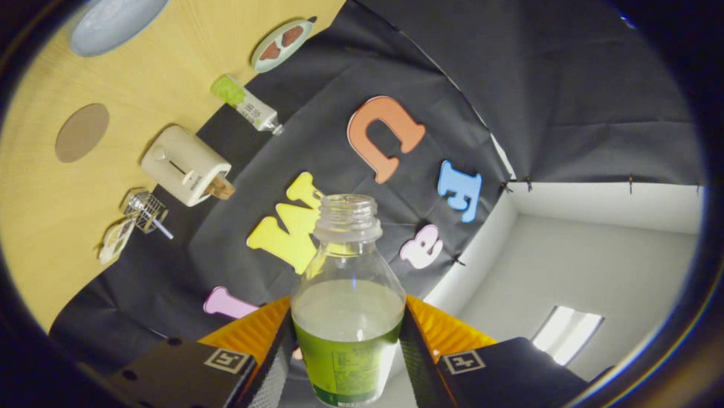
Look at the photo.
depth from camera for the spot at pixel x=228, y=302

approximately 78.0 cm

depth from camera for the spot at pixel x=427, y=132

approximately 91.8 cm

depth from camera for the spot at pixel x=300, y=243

approximately 84.6 cm

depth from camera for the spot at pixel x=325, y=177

approximately 80.0 cm

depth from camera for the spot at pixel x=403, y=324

approximately 11.7 cm

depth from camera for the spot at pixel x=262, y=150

approximately 68.5 cm

